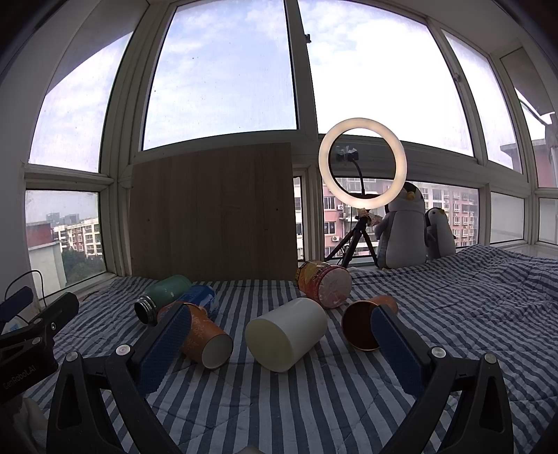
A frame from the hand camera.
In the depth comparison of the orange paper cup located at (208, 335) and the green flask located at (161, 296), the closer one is the orange paper cup.
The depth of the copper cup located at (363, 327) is twenty-eight centimetres.
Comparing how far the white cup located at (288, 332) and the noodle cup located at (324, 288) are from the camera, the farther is the noodle cup.
